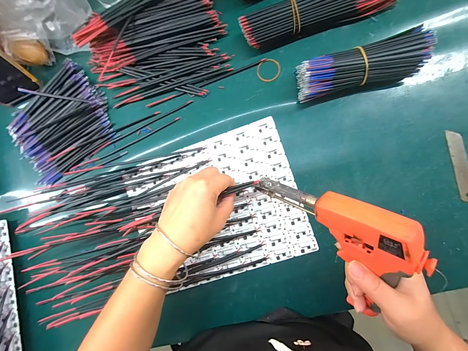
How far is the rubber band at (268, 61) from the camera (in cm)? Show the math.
Edge pixels: (256, 70), (281, 70)
True size ≈ 3.6 cm
Size in the image = 281 - 256 = 25 px
Focal length ≈ 220 px
Distance from the camera = focal length × true size / size in the image = 220 × 3.6 / 25 = 31.7 cm
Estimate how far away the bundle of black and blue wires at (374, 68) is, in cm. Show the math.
Edge pixels: (296, 88), (434, 45)
True size ≈ 18.3 cm
Size in the image = √((434 - 296)² + (88 - 45)²) = 145 px
Distance from the camera = focal length × true size / size in the image = 220 × 18.3 / 145 = 27.8 cm
